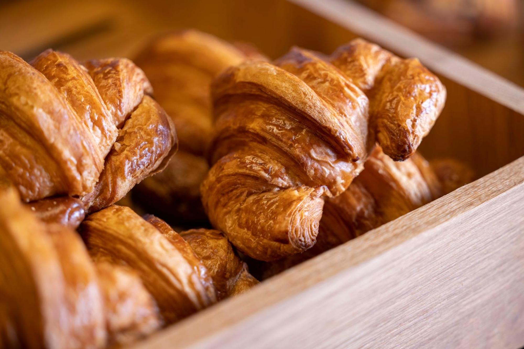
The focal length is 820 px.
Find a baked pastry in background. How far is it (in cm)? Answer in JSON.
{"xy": [308, 138], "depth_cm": 42.0}
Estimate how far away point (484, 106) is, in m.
0.512
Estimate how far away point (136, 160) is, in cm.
41.4
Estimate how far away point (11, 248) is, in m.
0.338
